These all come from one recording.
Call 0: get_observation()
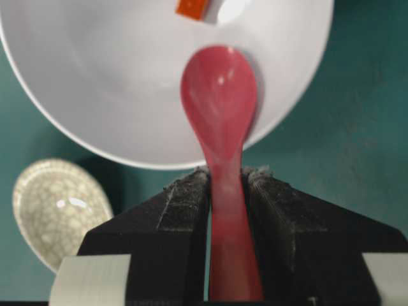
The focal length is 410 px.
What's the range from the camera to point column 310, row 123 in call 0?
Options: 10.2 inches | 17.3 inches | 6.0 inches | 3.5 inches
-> 10.2 inches
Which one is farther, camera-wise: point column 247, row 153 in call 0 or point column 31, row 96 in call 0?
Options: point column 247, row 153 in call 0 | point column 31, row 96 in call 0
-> point column 247, row 153 in call 0
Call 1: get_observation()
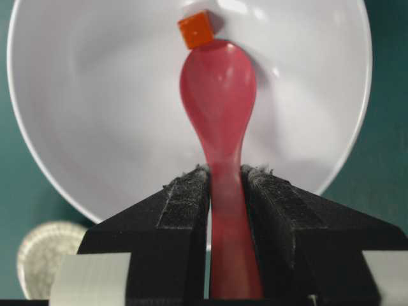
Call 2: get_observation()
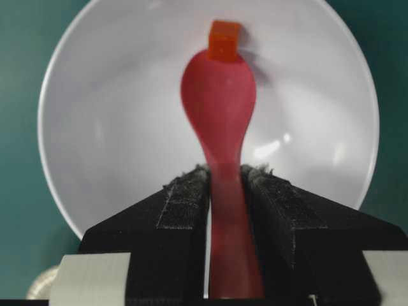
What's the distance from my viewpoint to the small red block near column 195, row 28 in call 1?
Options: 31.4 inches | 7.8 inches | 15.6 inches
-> 7.8 inches
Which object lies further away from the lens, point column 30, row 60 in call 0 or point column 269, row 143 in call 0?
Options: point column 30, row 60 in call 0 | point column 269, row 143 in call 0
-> point column 269, row 143 in call 0
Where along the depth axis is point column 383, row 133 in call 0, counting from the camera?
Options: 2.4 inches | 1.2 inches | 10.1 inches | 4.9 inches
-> 10.1 inches
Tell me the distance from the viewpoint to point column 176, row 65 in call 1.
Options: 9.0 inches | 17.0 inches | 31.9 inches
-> 9.0 inches
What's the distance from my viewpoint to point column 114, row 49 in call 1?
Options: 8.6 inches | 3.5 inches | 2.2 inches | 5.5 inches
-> 8.6 inches
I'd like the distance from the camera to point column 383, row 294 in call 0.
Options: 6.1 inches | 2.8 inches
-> 2.8 inches
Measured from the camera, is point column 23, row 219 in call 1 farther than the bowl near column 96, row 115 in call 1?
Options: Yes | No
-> Yes
